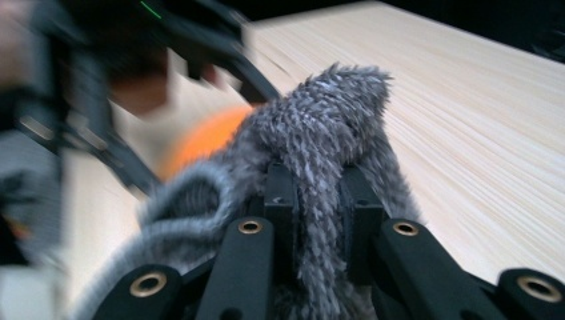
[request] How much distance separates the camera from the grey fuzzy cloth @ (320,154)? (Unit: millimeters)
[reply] 86 millimeters
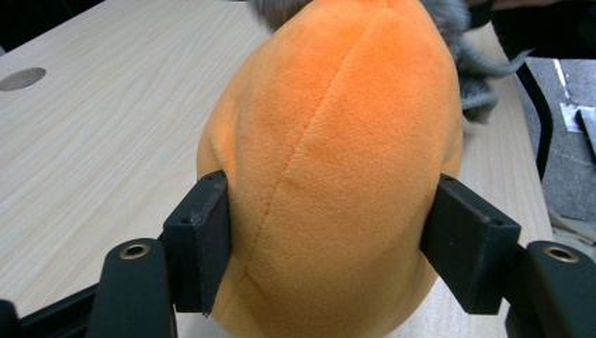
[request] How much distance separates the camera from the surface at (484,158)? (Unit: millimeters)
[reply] 221 millimeters
